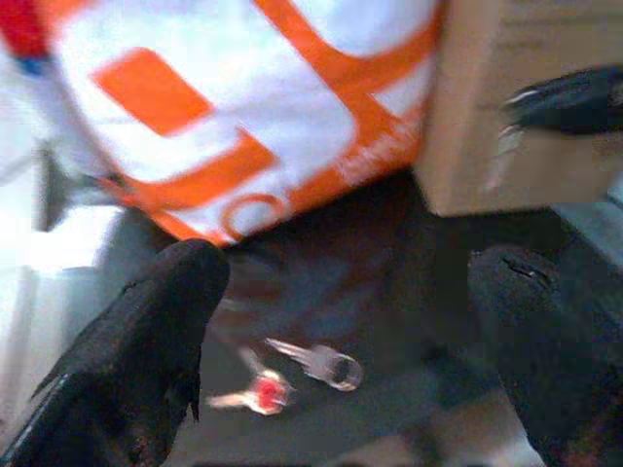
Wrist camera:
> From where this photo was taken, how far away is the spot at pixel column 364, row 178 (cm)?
37.7 cm
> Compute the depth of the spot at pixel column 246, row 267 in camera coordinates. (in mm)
353 mm
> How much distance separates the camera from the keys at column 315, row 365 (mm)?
289 mm
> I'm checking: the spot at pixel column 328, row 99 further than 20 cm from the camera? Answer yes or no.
yes
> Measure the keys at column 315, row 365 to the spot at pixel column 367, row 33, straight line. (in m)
0.238 m
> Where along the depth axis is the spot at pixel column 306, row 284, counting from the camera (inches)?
13.4 in
